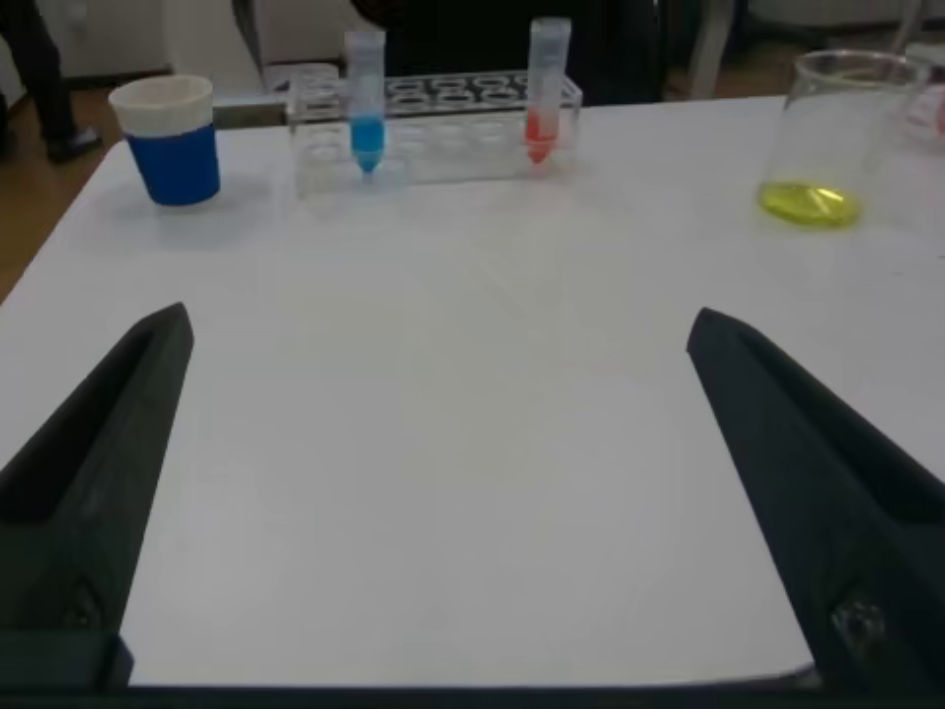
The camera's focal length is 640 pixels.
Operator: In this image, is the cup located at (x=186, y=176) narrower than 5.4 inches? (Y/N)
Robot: Y
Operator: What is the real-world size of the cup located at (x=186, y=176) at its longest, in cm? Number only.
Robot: 10.6
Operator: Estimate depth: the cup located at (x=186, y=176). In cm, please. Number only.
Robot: 50.8
